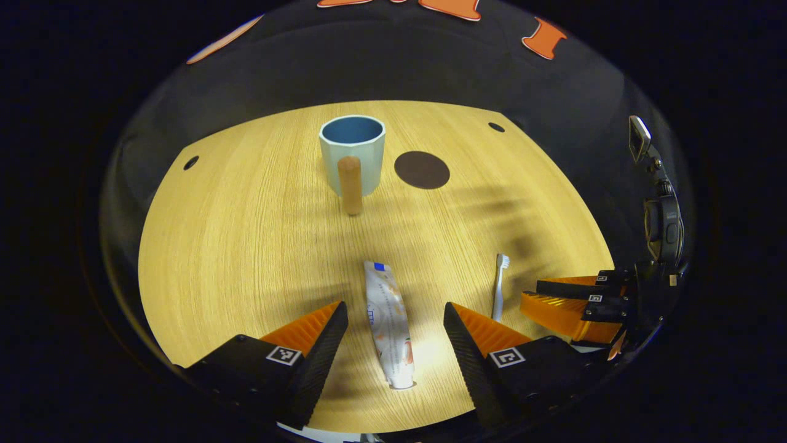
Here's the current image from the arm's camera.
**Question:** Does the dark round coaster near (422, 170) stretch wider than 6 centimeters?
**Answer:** Yes

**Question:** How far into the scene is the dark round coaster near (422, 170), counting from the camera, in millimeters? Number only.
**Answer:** 297

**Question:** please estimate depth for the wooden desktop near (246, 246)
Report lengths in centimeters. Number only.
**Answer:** 20.2

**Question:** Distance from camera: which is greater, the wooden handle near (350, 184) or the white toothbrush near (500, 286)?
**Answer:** white toothbrush

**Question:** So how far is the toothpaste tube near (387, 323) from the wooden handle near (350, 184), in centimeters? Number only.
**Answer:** 15.5

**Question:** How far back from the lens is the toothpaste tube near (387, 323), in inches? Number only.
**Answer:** 6.6

